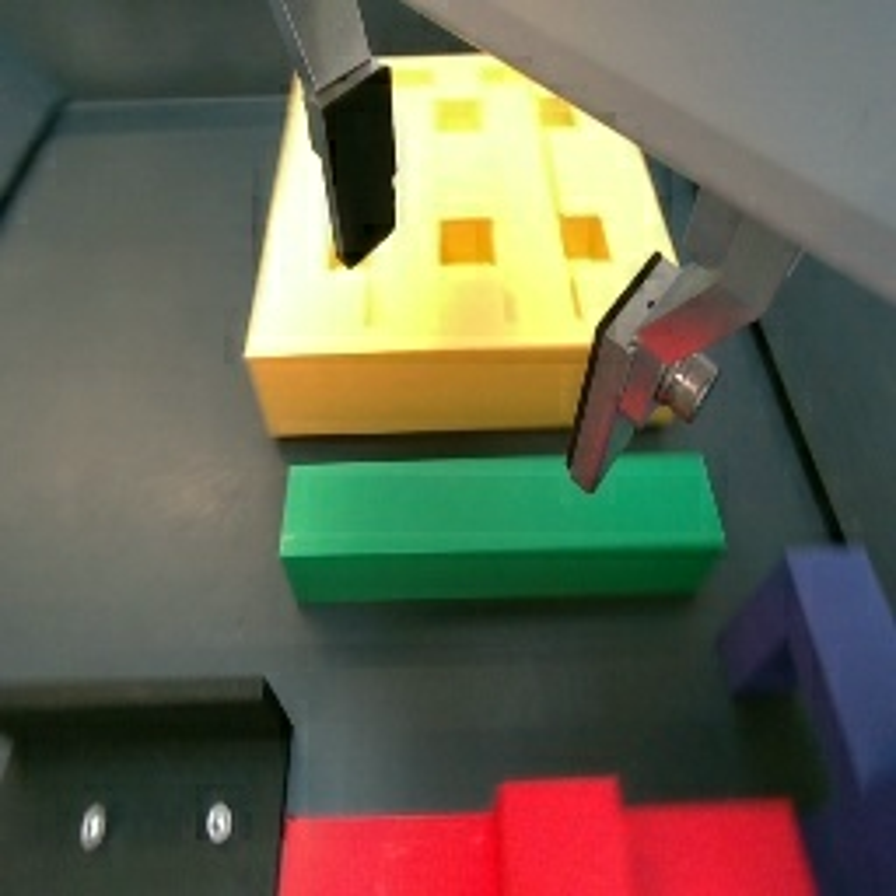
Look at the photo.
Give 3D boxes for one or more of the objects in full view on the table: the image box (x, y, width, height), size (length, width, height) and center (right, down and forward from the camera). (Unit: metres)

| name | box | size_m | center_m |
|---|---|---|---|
| green rectangular block | [280, 455, 444, 147] | [0.196, 0.042, 0.037] | [0.024, 0.031, 0.266] |

